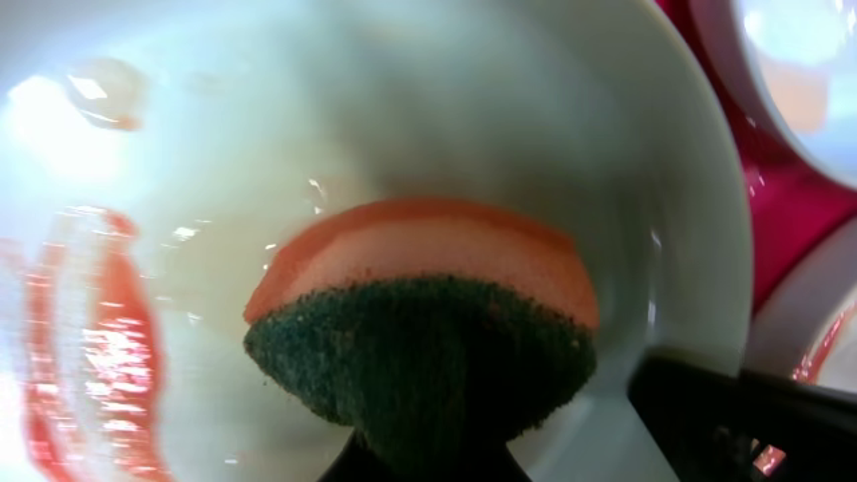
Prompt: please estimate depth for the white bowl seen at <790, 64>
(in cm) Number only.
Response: 10.8

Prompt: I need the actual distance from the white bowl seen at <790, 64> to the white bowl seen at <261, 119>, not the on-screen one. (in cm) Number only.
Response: 12.6

